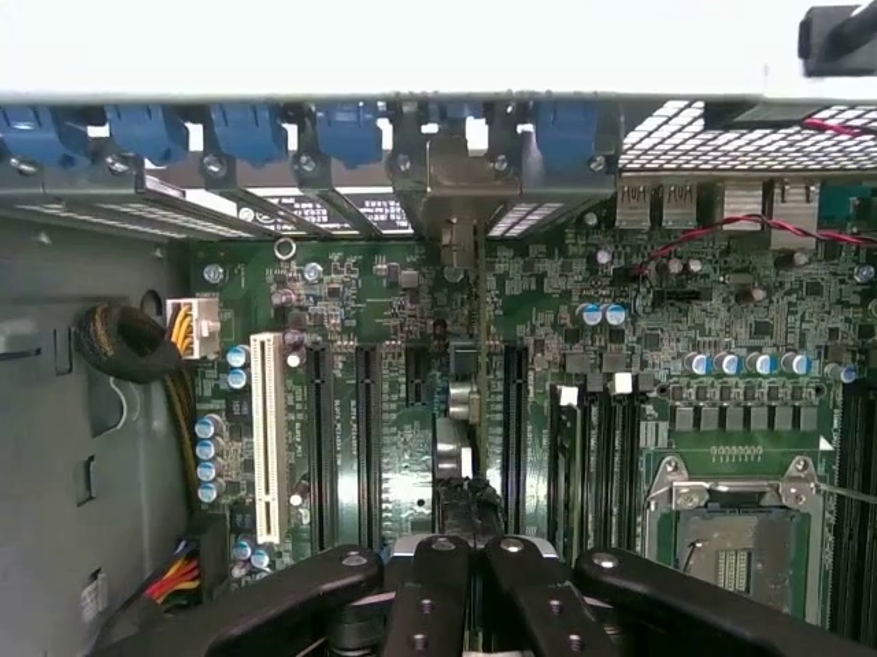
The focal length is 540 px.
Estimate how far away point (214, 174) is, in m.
0.114
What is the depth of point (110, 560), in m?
0.183
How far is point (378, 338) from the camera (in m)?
0.226
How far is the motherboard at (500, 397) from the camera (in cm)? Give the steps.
Actual size ~ 28.4 cm
Endpoints: (198, 377), (868, 422)
Size in pixels = sqrt((868 - 198)**2 + (422 - 377)**2) = 672 px
Distance from the camera = focal length * actual size / size in pixels = 540 * 28.4 / 672 = 22.8 cm
